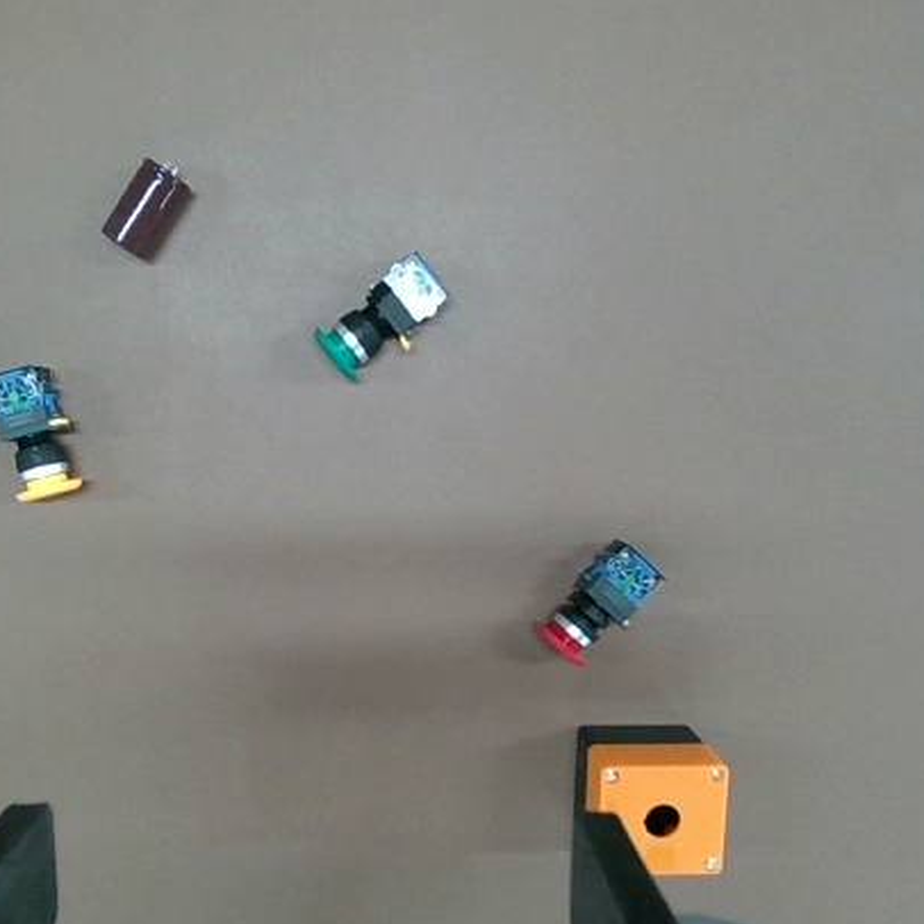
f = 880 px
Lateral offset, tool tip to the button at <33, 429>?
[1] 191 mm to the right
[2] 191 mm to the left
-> 2
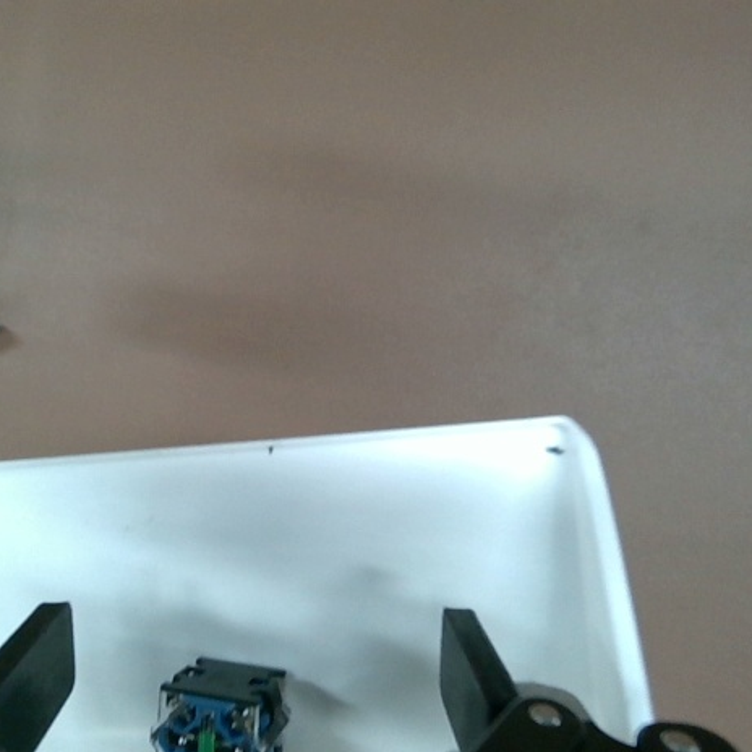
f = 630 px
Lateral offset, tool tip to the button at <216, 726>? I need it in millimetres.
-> 16 mm to the left
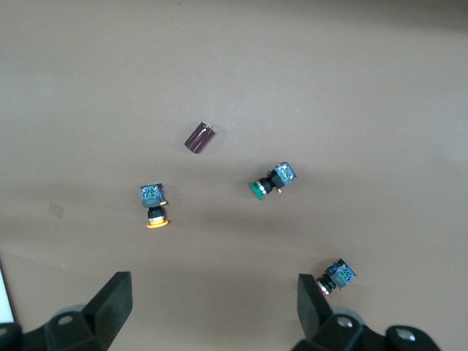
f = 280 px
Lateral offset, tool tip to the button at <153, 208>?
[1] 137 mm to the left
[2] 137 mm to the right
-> 1
